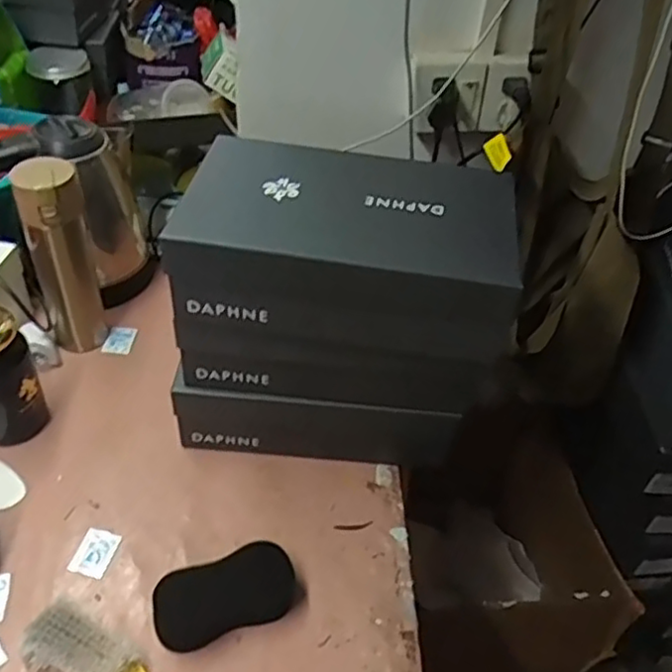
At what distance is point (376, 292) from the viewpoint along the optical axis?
568 millimetres

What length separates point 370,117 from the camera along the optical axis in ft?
2.807

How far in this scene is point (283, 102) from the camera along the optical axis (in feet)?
2.812

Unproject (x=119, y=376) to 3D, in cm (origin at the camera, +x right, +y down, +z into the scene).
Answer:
(-26.7, 5.0, 84.6)

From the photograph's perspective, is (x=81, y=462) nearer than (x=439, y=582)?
Yes

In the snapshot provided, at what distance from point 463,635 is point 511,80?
0.812 m

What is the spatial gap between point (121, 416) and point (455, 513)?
0.831 meters

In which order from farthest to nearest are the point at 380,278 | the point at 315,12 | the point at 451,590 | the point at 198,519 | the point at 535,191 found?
the point at 451,590, the point at 535,191, the point at 315,12, the point at 198,519, the point at 380,278

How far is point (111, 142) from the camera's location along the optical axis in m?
0.847

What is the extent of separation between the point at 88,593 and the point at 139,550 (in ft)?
0.195

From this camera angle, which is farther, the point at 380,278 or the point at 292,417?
the point at 292,417

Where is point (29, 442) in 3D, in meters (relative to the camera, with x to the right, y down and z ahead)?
(-0.337, 0.117, 0.754)

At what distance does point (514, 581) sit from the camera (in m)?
1.261

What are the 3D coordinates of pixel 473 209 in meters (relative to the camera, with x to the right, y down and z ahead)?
(0.123, -0.113, 0.613)

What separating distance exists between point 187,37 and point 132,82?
12.4 cm

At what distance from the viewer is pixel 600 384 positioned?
0.971 metres

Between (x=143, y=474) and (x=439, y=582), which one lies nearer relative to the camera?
(x=143, y=474)

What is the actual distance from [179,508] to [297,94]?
1.671 feet

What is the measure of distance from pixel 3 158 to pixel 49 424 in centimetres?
31.0

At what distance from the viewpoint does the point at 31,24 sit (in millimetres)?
1041

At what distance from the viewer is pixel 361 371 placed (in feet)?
2.164

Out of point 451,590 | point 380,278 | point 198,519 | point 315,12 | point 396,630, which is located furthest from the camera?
point 451,590

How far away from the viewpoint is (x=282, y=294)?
1.934 ft
